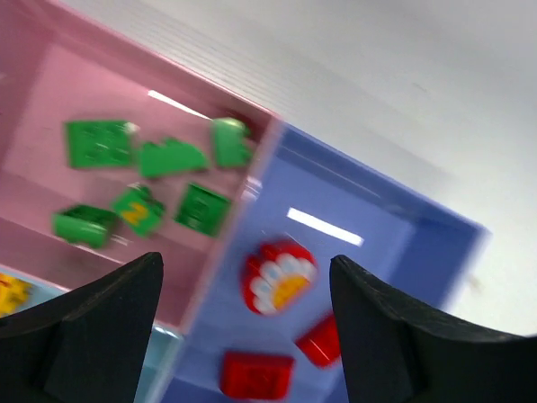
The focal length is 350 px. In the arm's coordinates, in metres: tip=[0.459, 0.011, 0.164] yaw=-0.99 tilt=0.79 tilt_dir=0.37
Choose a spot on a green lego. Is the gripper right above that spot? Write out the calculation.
Green lego: at (202, 211)
Going straight down, the gripper lands at: (224, 237)
Error right in the image: about -0.010 m
Error up in the image: about 0.012 m
Image right, in the arm's axes = (cos(yaw), sin(yaw)) = (cos(-0.99), sin(-0.99)) = (0.549, -0.836)
Image up, in the arm's axes = (-sin(yaw), cos(yaw)) = (0.836, 0.549)
Move = error right * image right + error up * image up = -0.010 * (0.549, -0.836) + 0.012 * (0.836, 0.549) = (0.005, 0.015) m
New position = tip + move = (0.459, 0.011) + (0.005, 0.015) = (0.464, 0.026) m
Distance to move = sqrt(0.005^2 + 0.015^2) = 0.016 m
Lined up (within 0.02 m)? 0.016 < 0.02, so yes
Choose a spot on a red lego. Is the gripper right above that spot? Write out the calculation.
Red lego: at (253, 377)
Going straight down, the gripper lands at: (224, 237)
Error right in the image: about 0.029 m
Error up in the image: about -0.124 m
Image right, in the arm's axes = (cos(yaw), sin(yaw)) = (cos(-0.99), sin(-0.99)) = (0.549, -0.836)
Image up, in the arm's axes = (-sin(yaw), cos(yaw)) = (0.836, 0.549)
Move = error right * image right + error up * image up = 0.029 * (0.549, -0.836) + (-0.124) * (0.836, 0.549) = (-0.088, -0.092) m
New position = tip + move = (0.459, 0.011) + (-0.088, -0.092) = (0.371, -0.081) m
Distance to move = sqrt((-0.088)^2 + (-0.092)^2) = 0.127 m
Lined up (within 0.02 m)? 0.127 >= 0.02, so no
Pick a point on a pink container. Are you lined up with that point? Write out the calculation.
Pink container: at (49, 67)
Going straight down, the gripper lands at: (224, 237)
Error right in the image: about -0.116 m
Error up in the image: about 0.112 m
Image right, in the arm's axes = (cos(yaw), sin(yaw)) = (cos(-0.99), sin(-0.99)) = (0.549, -0.836)
Image up, in the arm's axes = (-sin(yaw), cos(yaw)) = (0.836, 0.549)
Move = error right * image right + error up * image up = -0.116 * (0.549, -0.836) + 0.112 * (0.836, 0.549) = (0.030, 0.158) m
New position = tip + move = (0.459, 0.011) + (0.030, 0.158) = (0.489, 0.169) m
Distance to move = sqrt(0.030^2 + 0.158^2) = 0.161 m
Lined up (within 0.02 m)? 0.161 >= 0.02, so no
